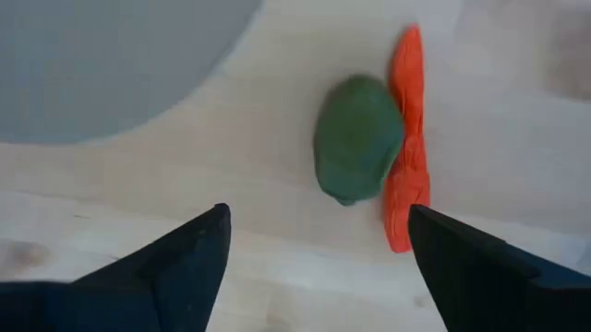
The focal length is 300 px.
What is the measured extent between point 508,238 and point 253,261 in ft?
0.611

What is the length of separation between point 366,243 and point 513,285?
0.161 metres

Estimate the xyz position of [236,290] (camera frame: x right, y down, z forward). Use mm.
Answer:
(-48, 103, 248)

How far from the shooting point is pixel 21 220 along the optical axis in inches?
9.41

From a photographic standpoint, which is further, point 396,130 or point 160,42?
point 160,42

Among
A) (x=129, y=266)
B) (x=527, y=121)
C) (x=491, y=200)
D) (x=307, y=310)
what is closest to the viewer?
(x=129, y=266)

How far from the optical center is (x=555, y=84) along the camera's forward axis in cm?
16.8

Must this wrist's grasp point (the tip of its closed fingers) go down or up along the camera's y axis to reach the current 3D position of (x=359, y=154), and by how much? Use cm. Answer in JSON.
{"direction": "up", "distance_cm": 2.5}

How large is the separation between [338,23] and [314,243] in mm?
149

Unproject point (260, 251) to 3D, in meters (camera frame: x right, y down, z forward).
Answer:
(-0.026, 0.066, 0.231)

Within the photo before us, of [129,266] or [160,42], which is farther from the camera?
[160,42]

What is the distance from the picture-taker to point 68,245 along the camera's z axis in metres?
0.245

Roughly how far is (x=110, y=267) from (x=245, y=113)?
14.1 centimetres

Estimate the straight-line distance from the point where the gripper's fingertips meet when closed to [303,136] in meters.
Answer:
0.092

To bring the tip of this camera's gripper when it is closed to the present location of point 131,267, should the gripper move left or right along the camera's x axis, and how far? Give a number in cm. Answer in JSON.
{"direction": "left", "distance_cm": 4.3}

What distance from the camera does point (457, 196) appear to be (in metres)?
0.199

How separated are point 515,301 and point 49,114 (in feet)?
0.859

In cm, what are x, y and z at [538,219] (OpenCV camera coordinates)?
(16.6, 3.7, 20.1)

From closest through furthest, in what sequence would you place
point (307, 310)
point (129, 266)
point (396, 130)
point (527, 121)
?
point (129, 266) → point (396, 130) → point (527, 121) → point (307, 310)

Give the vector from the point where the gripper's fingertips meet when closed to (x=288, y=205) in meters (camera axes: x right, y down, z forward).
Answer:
(-0.015, 0.009, 0.104)

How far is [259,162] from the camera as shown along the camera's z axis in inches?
7.97

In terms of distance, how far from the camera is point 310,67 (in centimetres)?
17.7

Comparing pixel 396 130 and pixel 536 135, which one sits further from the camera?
pixel 536 135

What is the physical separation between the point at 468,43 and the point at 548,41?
42 millimetres

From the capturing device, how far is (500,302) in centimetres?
6.6

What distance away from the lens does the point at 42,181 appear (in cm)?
22.3

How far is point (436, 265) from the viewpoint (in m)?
0.089
